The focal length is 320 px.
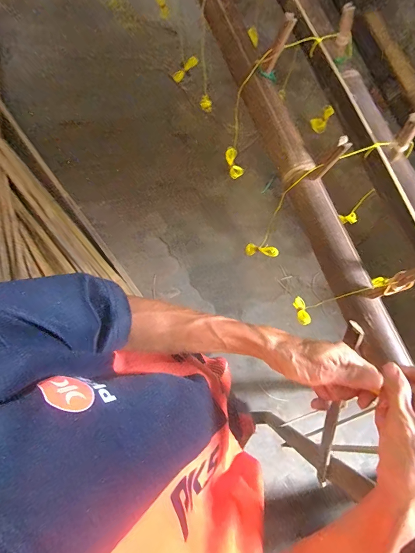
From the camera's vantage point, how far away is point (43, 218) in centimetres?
133.5

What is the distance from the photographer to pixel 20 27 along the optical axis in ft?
4.140

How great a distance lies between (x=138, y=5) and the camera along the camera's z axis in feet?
3.822

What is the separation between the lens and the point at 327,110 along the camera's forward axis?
63.5 cm

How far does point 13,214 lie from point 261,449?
1.329m

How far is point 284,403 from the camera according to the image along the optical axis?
1.210 m

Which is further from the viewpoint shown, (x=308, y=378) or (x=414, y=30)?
(x=414, y=30)

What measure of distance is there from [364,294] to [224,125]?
115.9 centimetres

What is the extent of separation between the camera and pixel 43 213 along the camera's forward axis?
133.6cm

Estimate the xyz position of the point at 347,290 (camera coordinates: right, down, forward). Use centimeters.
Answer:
(18.6, 1.8, 41.8)

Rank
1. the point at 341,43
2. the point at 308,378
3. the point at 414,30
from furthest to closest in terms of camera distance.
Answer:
the point at 414,30, the point at 341,43, the point at 308,378

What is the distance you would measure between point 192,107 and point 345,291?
126.1 cm

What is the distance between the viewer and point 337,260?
432mm

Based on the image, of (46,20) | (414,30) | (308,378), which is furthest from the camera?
(414,30)

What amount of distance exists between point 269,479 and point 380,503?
1.053 meters

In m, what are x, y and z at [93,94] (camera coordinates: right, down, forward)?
(-0.487, -0.779, 1.355)

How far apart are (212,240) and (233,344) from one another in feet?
3.426

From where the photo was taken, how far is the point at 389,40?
4.676 feet

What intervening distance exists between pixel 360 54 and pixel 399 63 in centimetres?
21.1

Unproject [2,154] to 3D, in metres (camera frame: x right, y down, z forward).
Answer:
(-0.829, -0.494, 1.282)

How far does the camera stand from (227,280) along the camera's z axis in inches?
53.26

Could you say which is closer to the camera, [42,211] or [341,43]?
[341,43]

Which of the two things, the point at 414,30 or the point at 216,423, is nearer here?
the point at 216,423
